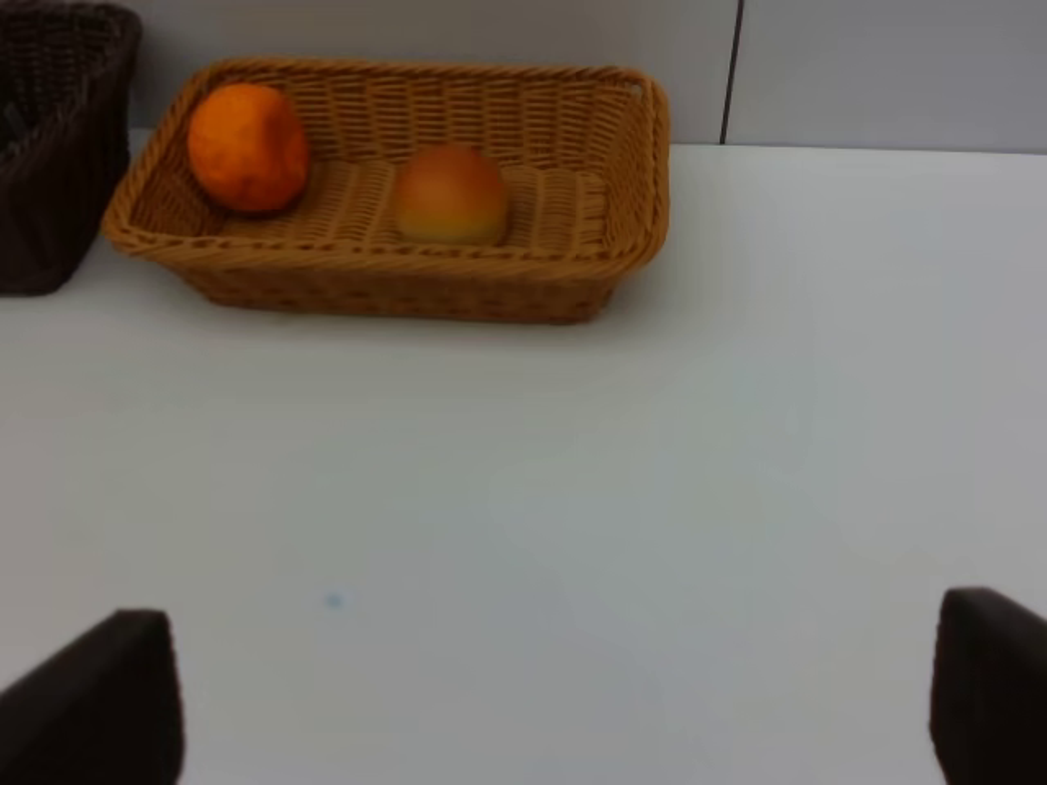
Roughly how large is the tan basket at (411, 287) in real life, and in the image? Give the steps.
Actual size ≈ 29.4 cm
Edges: (121, 182), (667, 198)
Size in the image = sqrt((667 - 121)^2 + (198 - 182)^2) = 546 px
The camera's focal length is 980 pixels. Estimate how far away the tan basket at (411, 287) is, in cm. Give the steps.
Distance from the camera = focal length * actual size / size in the image = 980 * 29.4 / 546 = 52.8 cm
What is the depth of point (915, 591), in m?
0.423
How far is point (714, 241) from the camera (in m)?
0.592
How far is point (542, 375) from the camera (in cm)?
52.0
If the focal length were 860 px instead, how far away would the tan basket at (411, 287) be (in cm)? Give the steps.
Distance from the camera = focal length * actual size / size in the image = 860 * 29.4 / 546 = 46.3 cm
